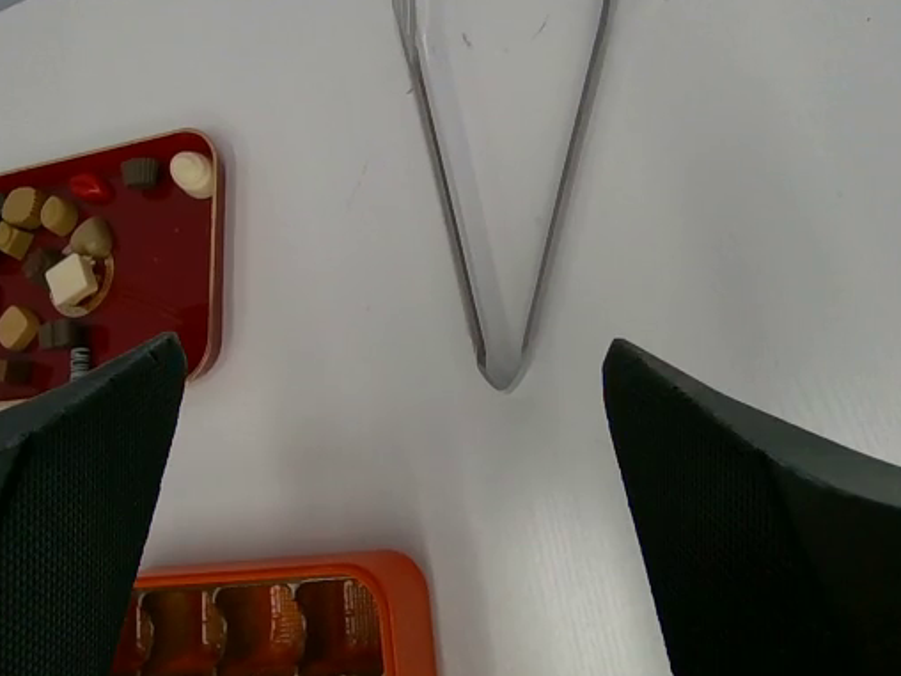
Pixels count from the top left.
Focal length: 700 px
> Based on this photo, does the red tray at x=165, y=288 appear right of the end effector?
nope
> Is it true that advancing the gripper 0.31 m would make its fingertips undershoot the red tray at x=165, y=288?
nope
